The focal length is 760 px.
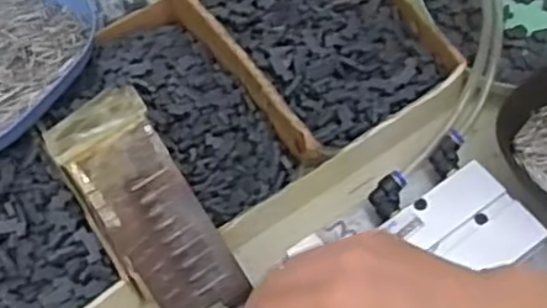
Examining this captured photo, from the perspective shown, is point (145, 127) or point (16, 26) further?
point (16, 26)

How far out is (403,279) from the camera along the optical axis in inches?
12.98

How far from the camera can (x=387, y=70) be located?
49.3 centimetres

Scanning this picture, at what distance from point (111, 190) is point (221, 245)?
67 mm

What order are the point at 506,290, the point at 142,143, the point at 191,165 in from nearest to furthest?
the point at 506,290, the point at 142,143, the point at 191,165

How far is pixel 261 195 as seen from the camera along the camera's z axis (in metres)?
0.45

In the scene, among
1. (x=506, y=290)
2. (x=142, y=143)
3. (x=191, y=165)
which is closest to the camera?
(x=506, y=290)

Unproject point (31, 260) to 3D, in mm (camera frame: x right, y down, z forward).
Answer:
(-137, 60, 434)

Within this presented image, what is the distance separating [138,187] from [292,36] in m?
0.15

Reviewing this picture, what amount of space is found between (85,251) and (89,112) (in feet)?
0.27

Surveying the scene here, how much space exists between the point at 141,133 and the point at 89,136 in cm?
2.7

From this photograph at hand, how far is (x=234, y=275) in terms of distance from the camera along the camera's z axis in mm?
416

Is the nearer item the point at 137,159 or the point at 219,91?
the point at 137,159

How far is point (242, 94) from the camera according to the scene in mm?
472

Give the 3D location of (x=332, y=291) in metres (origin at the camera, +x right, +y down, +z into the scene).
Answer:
(0.026, 0.060, 0.332)

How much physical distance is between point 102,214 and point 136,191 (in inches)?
0.84

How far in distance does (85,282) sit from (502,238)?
0.775 ft

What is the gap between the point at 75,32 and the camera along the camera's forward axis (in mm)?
483

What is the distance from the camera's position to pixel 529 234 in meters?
0.42

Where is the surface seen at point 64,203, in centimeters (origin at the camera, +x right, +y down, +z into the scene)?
(-12.1, 2.9, 44.5)

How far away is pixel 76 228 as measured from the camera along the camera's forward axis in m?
0.44

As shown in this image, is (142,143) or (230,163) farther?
(230,163)

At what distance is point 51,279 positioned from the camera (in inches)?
16.97
